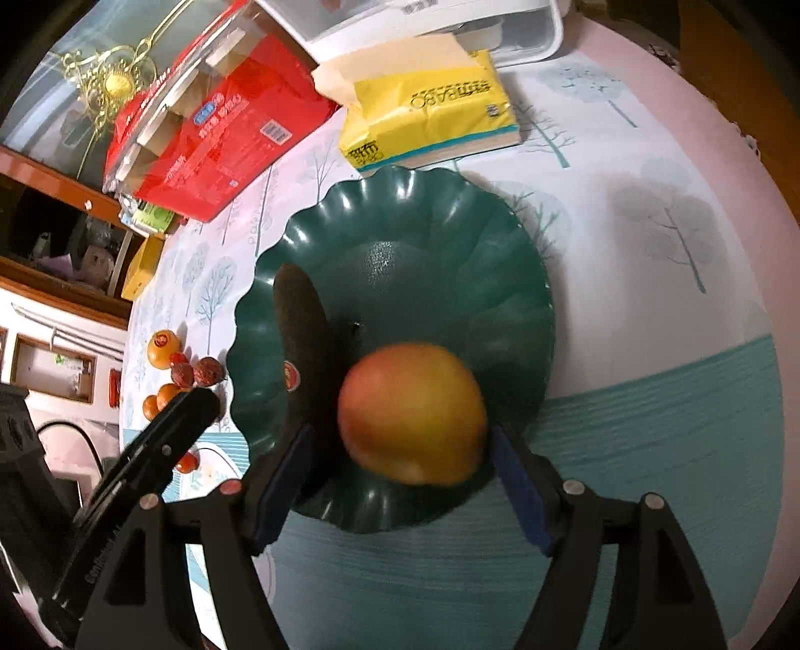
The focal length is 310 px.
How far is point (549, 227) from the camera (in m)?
0.161
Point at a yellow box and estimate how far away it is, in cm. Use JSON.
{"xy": [143, 267], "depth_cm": 48.7}
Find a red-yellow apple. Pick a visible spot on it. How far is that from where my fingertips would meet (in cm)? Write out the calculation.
Where the fingertips would meet: at (403, 428), depth ~ 12.9 cm
Red-yellow apple: at (412, 411), depth ~ 10.4 cm
Ahead = object depth - fingertip depth = 10.4 - 12.9 = -2.5 cm
Right of the fingertips ~ 0.3 cm
Down from the fingertips ~ -1.3 cm
Total distance = sqrt(ahead**2 + right**2 + down**2) = sqrt((-2.5)**2 + 0.3**2 + (-1.3)**2) = 2.8 cm
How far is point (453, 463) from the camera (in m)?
0.105
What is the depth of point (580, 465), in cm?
12.8
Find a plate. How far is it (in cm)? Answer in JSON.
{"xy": [404, 253], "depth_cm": 19.6}
